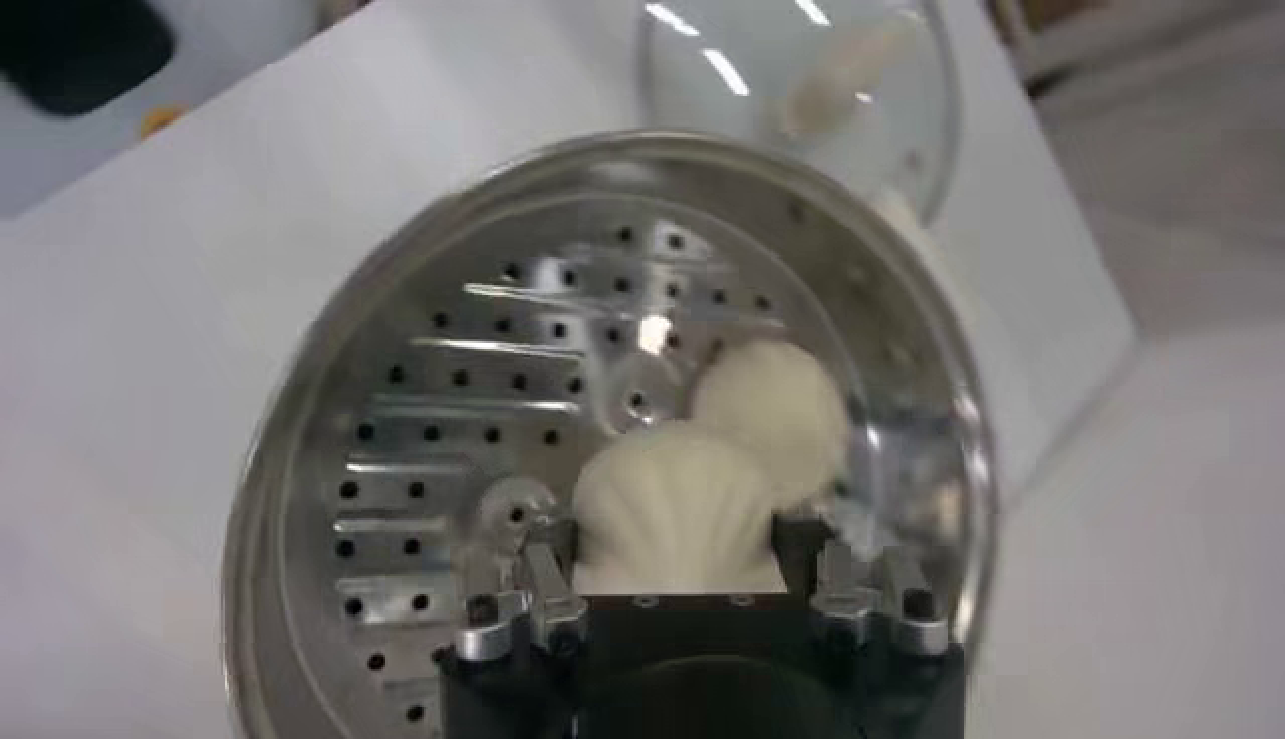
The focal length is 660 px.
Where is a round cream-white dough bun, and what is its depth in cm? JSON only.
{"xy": [765, 398], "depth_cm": 29.9}
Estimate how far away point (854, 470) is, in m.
0.338
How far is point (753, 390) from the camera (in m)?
0.302
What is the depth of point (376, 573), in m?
0.264
